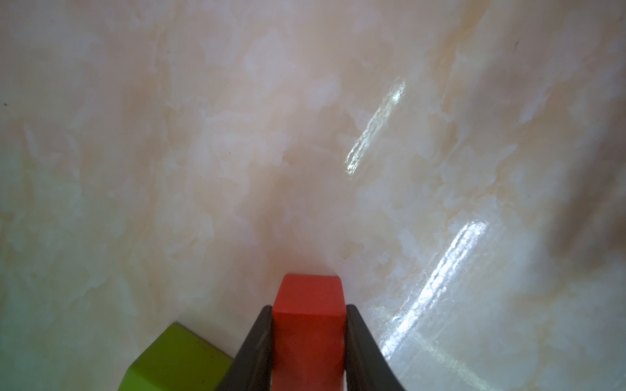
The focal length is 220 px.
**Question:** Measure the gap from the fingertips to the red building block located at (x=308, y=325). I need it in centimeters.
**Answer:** I'd put it at 1.4 centimeters.

